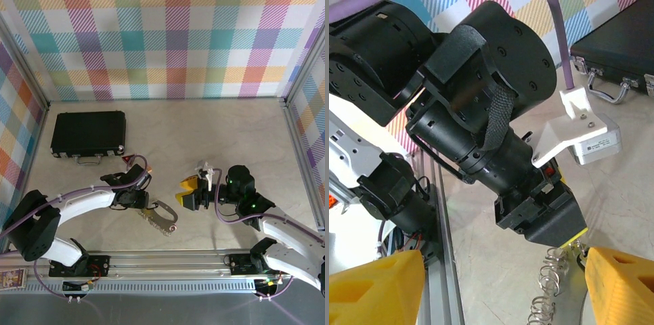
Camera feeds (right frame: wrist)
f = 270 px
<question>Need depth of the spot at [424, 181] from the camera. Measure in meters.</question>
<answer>About 0.612m from the camera.</answer>
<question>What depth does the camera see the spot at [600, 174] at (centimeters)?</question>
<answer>Its depth is about 36.1cm.</answer>
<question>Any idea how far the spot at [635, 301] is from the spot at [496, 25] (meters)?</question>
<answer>Somewhere around 0.153m.</answer>
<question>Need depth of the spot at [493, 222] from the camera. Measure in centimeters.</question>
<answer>Roughly 40.2cm.</answer>
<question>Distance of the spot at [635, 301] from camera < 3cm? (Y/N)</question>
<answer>N</answer>
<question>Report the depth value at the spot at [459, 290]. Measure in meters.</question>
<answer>The spot at [459, 290] sits about 0.350m away.</answer>
